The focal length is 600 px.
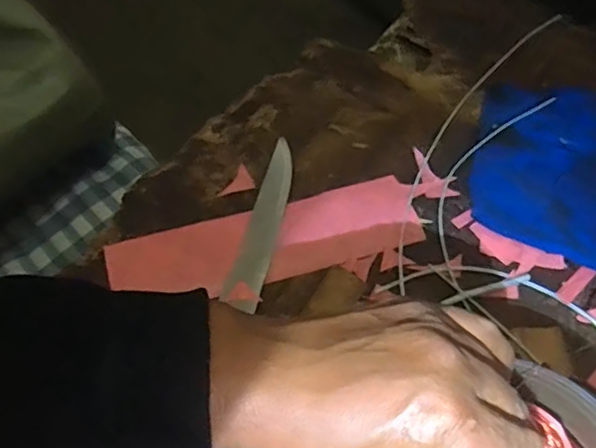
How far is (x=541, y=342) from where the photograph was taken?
0.475 metres

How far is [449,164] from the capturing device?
57.2 cm

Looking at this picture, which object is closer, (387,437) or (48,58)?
(387,437)

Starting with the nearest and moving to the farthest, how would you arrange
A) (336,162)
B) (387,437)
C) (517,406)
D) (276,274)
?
(387,437) → (517,406) → (276,274) → (336,162)

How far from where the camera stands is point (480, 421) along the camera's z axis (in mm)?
227

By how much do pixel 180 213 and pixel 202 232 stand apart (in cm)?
2.9

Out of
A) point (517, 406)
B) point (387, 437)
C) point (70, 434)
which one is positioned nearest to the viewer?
point (387, 437)

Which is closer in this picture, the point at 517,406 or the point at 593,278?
the point at 517,406

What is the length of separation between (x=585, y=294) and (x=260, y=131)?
0.329 metres

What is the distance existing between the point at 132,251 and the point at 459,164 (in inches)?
12.28

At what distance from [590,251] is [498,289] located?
103 millimetres

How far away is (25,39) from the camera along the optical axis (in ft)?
2.173

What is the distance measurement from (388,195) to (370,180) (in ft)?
0.077

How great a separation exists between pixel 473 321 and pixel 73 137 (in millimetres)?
568

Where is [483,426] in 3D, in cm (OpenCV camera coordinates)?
(7.1, 7.7, 22.7)

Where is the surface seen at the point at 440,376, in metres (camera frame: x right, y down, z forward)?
(0.055, 0.059, 0.228)

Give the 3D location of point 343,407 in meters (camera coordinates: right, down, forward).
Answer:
(0.018, 0.071, 0.232)

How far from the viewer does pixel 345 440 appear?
0.229 m

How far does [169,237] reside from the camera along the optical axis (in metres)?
0.511

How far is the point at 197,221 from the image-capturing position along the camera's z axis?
526mm

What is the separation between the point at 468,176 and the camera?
22.29 inches

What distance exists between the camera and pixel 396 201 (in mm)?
553

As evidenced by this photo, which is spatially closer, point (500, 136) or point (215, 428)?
point (215, 428)
